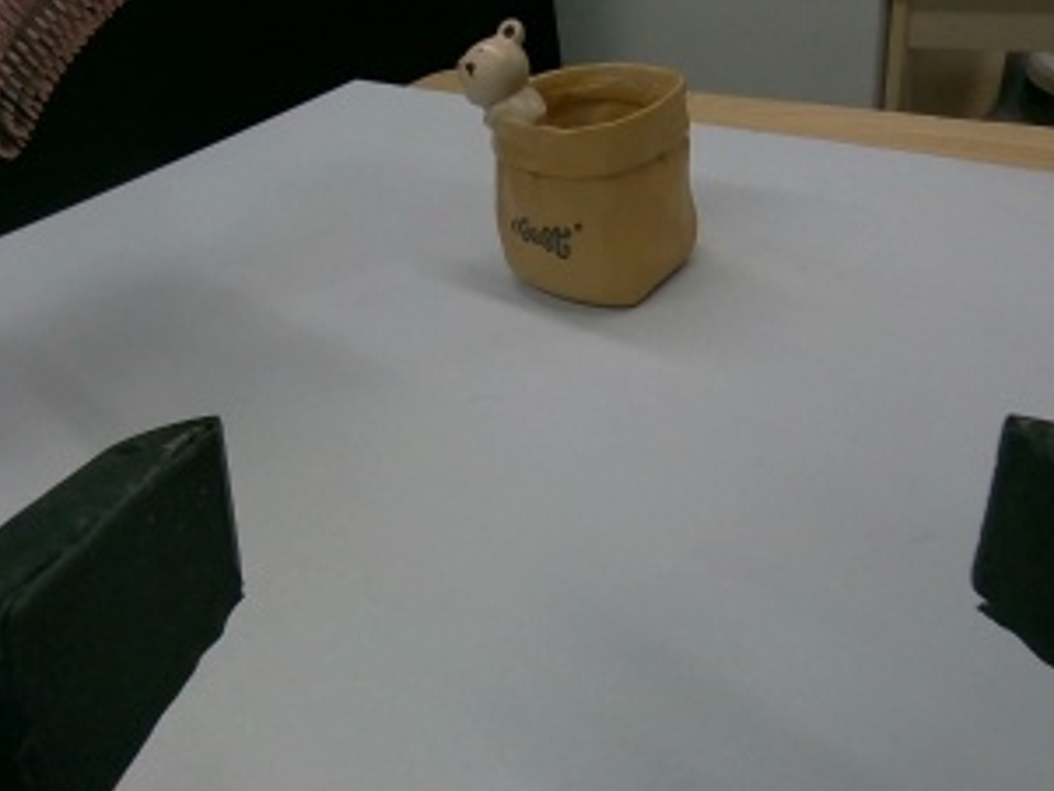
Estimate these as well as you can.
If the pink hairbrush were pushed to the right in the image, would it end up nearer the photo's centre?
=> Yes.
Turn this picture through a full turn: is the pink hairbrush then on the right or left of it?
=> Left.
